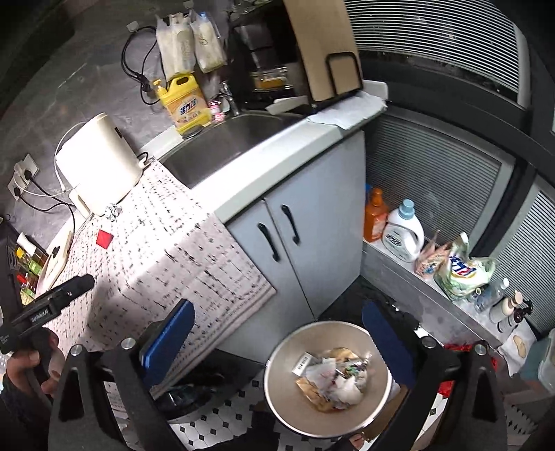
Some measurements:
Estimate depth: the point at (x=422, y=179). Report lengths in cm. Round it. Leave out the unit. 54
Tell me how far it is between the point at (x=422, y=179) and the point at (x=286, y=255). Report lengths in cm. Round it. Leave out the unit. 49
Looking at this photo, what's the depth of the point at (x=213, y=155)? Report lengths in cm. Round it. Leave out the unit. 66
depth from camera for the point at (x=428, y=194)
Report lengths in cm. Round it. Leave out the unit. 56
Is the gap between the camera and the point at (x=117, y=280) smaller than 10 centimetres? No.
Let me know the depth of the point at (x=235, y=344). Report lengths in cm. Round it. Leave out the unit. 60
